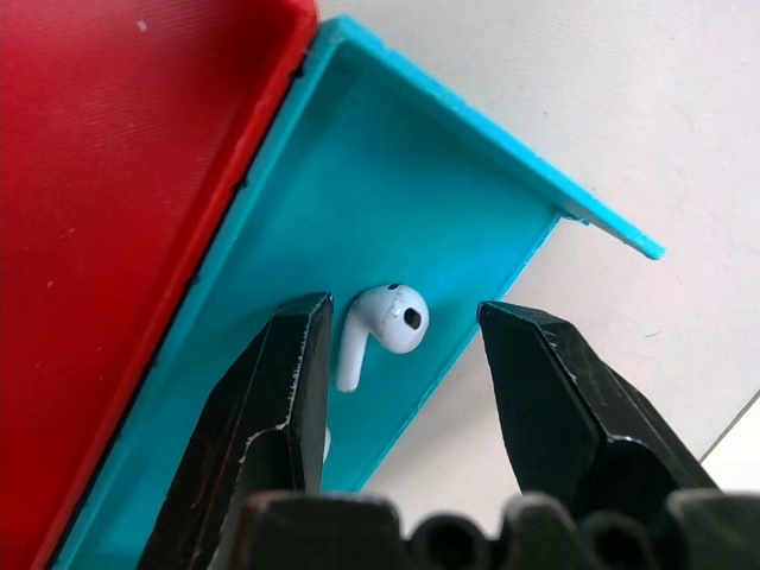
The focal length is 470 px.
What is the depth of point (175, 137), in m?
0.08
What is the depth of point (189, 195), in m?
0.08
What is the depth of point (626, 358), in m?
0.15
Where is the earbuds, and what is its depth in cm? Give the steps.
Position in the image: (390, 324)
Edge pixels: (339, 355), (423, 297)
Size in the image = √((423 - 339)² + (355 - 297)²) = 102 px
Physical size ≈ 2.4 cm
Depth = focal length × physical size / size in the image = 470 × 2.4 / 102 = 11.1 cm
